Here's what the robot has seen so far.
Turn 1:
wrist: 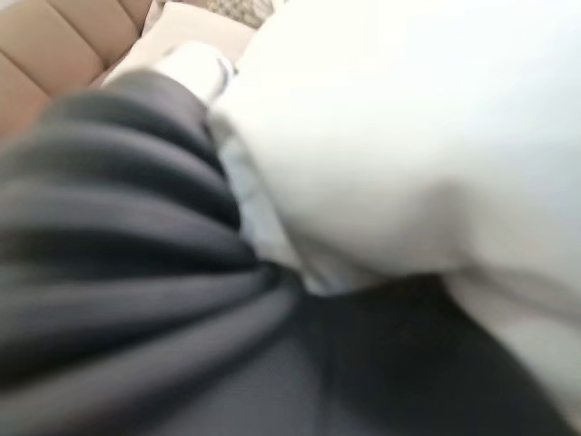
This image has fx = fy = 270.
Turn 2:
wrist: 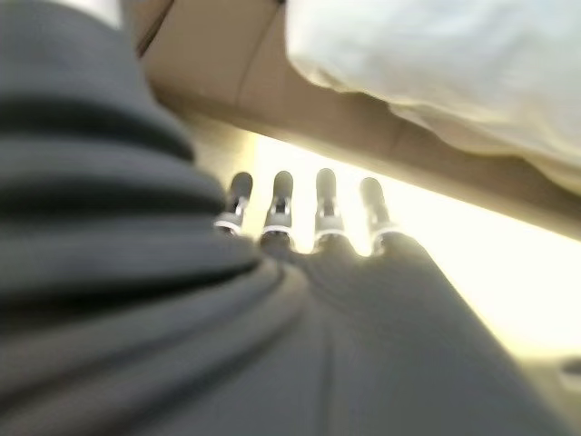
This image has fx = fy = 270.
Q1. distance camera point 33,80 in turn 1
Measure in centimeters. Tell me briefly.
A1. Somewhere near 48.6 cm.

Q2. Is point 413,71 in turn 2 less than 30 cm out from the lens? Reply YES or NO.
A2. YES

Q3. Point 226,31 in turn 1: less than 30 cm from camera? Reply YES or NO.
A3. NO

